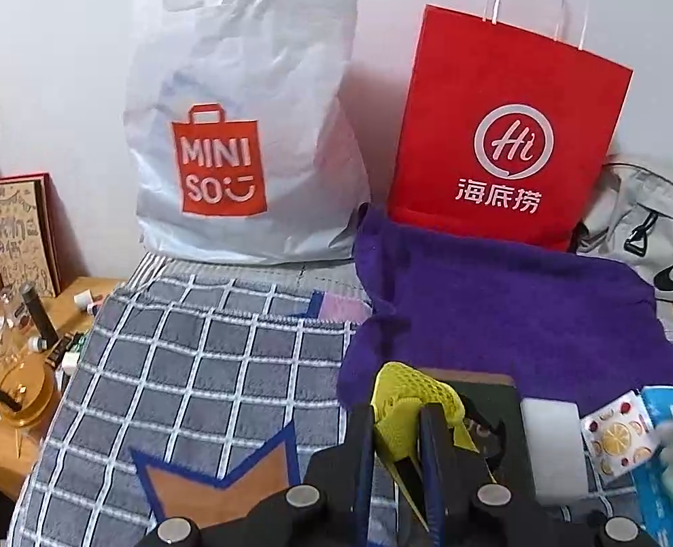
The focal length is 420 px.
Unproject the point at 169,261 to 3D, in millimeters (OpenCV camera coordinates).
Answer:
(-184, -16, 435)

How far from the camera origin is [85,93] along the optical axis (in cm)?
49.0

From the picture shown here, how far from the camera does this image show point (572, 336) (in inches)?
15.29

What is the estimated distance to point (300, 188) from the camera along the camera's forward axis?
35.7 centimetres

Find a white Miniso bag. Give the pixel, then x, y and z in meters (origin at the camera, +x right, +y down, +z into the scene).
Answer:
(245,109), at (-0.074, -0.128, 0.307)

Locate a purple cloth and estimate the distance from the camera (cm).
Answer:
(504,307), 41.7 cm

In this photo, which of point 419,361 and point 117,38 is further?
point 117,38

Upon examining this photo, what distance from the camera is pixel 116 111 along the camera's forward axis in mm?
509

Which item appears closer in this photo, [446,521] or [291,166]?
[446,521]

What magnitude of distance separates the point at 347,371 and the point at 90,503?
22.1 cm

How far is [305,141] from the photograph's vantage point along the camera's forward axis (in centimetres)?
32.5

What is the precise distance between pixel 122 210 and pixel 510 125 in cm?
57.0

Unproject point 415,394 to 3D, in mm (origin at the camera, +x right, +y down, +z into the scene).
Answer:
(25, 38, 128)

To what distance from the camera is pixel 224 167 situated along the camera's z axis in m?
0.338

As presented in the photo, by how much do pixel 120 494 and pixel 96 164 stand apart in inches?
19.92

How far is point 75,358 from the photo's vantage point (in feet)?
1.671

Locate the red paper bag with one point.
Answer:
(504, 130)

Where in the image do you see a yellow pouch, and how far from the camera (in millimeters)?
(402, 409), 116 millimeters

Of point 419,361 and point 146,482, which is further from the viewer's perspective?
point 419,361

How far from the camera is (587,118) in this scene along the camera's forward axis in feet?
1.169

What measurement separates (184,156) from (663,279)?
0.584m
